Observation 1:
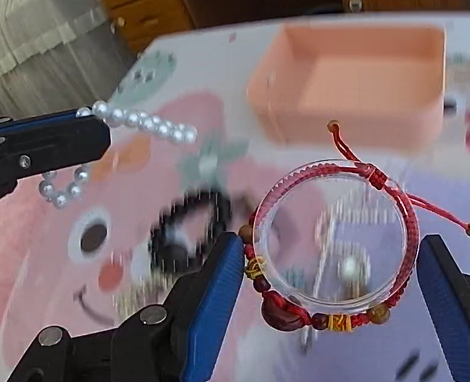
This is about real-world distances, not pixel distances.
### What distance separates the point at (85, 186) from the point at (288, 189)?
Roughly 37.0 cm.

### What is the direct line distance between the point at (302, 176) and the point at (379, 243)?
Roughly 13.8 cm.

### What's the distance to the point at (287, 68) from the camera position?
Roughly 37.9 cm.

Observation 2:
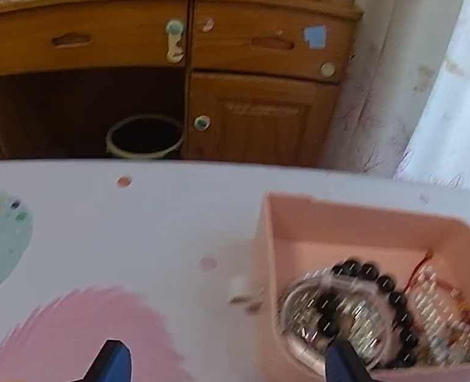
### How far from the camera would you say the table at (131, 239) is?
Roughly 27.8 cm.

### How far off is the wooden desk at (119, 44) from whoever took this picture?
Roughly 71.4 cm.

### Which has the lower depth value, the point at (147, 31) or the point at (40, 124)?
The point at (147, 31).

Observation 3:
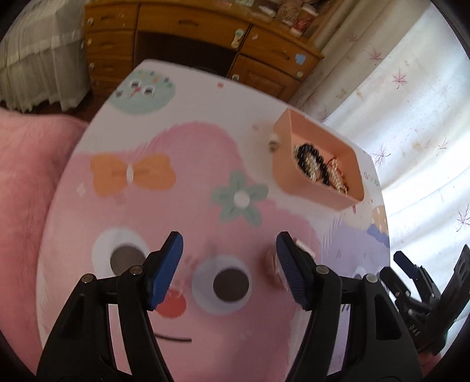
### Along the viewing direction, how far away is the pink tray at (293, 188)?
Roughly 24.1 cm.

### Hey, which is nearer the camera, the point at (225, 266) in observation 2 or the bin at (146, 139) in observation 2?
The point at (225, 266) in observation 2.

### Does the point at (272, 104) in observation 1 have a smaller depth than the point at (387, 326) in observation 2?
No.

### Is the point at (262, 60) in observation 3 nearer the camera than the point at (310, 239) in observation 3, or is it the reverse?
The point at (310, 239) in observation 3.

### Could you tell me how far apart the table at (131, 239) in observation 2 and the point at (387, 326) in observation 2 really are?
Roughly 20.2 cm.

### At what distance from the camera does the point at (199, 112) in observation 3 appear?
Roughly 26.2 cm.

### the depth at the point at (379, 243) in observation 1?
Roughly 24.3 cm.

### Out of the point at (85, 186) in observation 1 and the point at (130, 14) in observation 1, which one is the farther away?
The point at (130, 14) in observation 1.

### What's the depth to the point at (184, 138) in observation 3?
Roughly 23.4 cm.

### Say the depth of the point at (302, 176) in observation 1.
Roughly 13.6 cm.

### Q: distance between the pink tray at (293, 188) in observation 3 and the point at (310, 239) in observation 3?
Roughly 8.0 cm.

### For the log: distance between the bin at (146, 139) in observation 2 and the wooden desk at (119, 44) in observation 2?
Roughly 45.1 cm.

